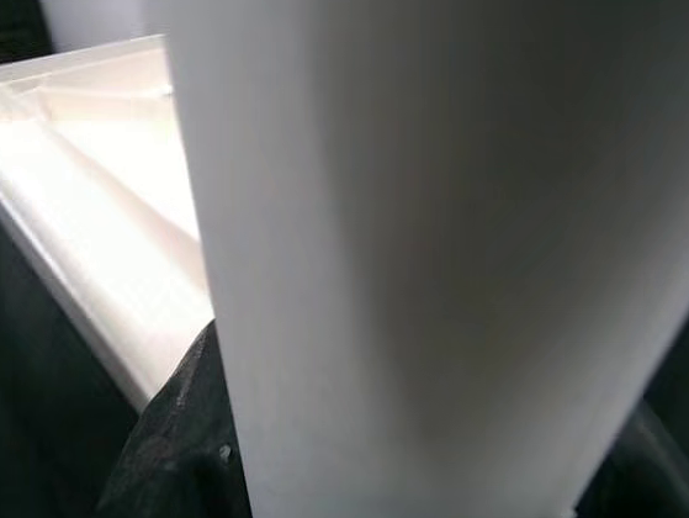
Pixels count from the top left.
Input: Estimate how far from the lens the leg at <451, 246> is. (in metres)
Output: approximately 0.051 m
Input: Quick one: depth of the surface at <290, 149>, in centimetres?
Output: approximately 5.2 cm
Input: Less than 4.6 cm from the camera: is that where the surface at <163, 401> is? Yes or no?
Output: no
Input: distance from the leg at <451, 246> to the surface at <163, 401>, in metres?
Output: approximately 0.041 m
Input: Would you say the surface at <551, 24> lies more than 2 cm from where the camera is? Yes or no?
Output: yes
